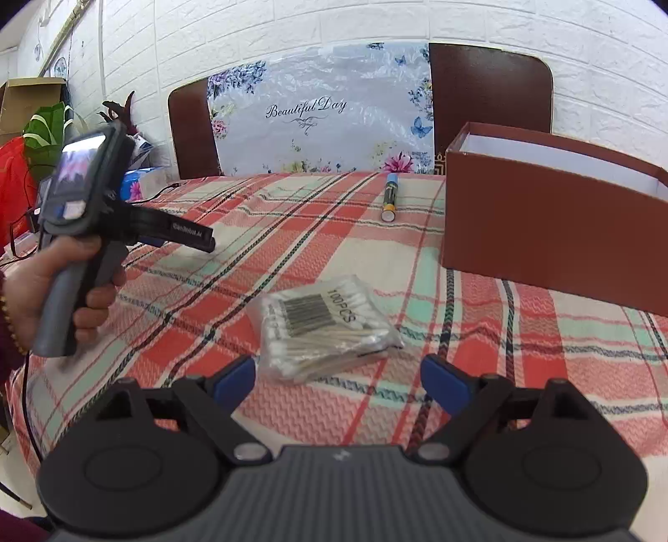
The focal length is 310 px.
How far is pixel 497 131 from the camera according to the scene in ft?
0.975

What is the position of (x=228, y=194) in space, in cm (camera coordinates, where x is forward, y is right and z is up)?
(45.1, -17.8, 14.7)

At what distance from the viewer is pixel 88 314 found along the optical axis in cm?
16.8

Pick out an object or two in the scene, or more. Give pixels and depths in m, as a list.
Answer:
- plaid cloth (417, 259): 0.264 m

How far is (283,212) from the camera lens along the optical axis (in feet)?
1.236

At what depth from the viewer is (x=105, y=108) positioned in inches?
24.52

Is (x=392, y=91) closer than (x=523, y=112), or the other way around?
(x=523, y=112)

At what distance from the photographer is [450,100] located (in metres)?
0.406

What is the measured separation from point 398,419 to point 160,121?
2.852ft

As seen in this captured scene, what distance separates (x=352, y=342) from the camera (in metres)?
0.164

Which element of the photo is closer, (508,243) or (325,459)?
(325,459)

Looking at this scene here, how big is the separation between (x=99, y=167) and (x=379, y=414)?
0.230m

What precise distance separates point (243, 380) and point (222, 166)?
25.42 inches

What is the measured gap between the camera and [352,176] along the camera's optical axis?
0.477 meters

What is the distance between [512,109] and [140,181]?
0.711 meters

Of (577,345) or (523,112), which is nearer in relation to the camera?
(577,345)

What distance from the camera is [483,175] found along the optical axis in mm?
190

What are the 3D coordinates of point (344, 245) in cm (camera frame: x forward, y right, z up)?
(29.2, 0.2, 4.0)
